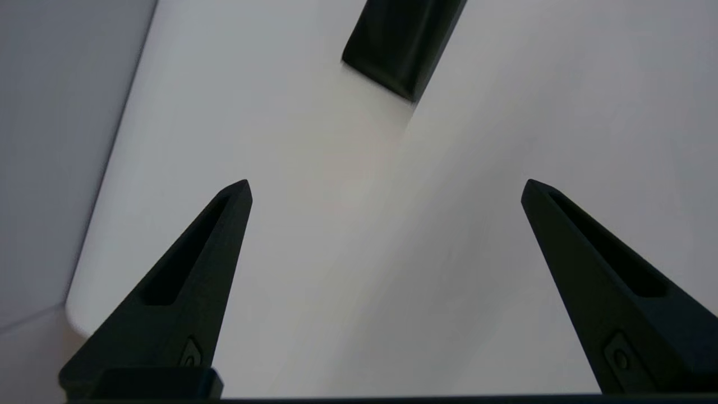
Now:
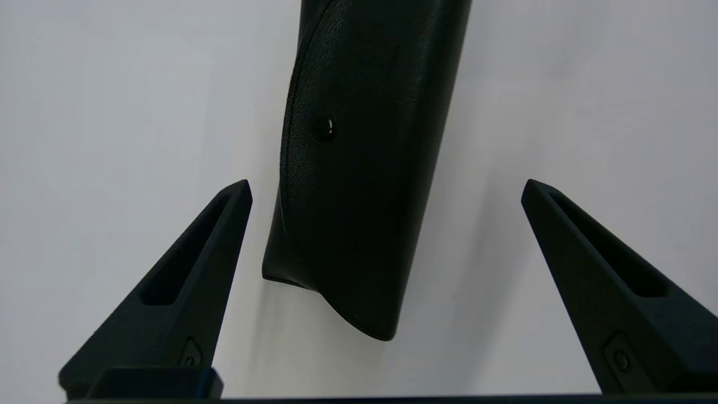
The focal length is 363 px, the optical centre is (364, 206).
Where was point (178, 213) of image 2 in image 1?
[302, 17]
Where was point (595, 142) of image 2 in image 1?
[579, 16]
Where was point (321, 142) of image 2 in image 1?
out of view
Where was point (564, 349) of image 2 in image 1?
[529, 168]
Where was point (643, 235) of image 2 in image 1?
[601, 91]
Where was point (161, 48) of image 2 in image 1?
out of view
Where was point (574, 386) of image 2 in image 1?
hidden
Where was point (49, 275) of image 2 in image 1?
[214, 45]
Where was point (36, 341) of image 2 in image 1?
[193, 88]
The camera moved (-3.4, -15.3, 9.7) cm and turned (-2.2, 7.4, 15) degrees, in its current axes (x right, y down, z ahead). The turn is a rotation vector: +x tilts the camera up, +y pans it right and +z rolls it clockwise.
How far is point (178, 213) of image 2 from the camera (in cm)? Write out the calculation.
Same point in image 1: (302, 17)
Lens distortion: small
Without the rotation = (302, 17) rotated by (2.2, -7.4, -15) degrees = (199, 21)
Disparity in y = 21 − 213 = -192 px
Pixels from centre = 21 − 206 = -185 px
Depth = (focal length × move down − pixels from centre × move ahead) / disparity = (363 × (-15.3) − (-185) × 9.7) / (-192) = (-5553.9 − (-1794.5)) / (-192) = -3759.4 / (-192) = 19.6 cm
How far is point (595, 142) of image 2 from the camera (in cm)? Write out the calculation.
Same point in image 1: (579, 16)
Lens distortion: small
Without the rotation = (579, 16) rotated by (2.2, -7.4, -15) degrees = (470, -33)
Disparity in y = -33 − 142 = -175 px
Pixels from centre = -33 − 206 = -239 px
Depth = (focal length × move down − pixels from centre × move ahead) / disparity = (363 × (-15.3) − (-239) × 9.7) / (-175) = (-5553.9 − (-2318.3)) / (-175) = -3235.6 / (-175) = 18.5 cm
